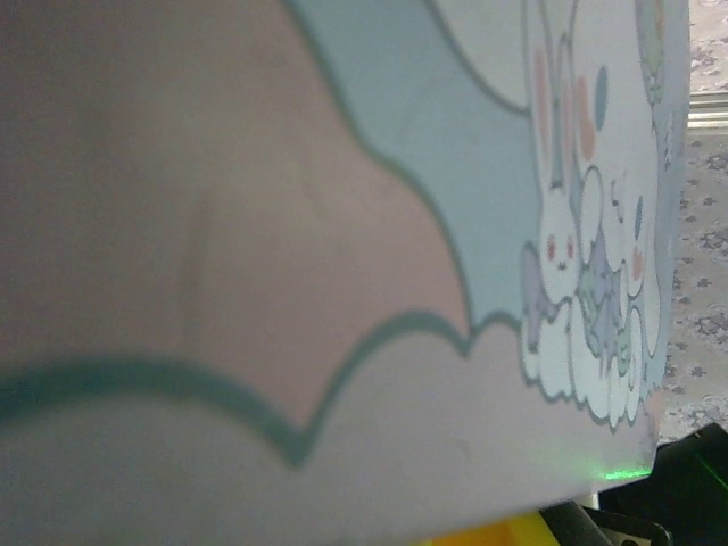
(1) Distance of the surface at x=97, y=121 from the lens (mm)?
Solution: 35 millimetres
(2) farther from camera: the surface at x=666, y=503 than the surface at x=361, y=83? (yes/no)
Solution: Yes
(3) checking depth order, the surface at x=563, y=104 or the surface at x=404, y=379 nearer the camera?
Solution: The surface at x=404, y=379
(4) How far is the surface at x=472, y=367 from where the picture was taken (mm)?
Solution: 65 millimetres
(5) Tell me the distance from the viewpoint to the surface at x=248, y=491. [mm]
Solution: 44 millimetres
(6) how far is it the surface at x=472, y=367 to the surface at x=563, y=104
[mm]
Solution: 51 millimetres
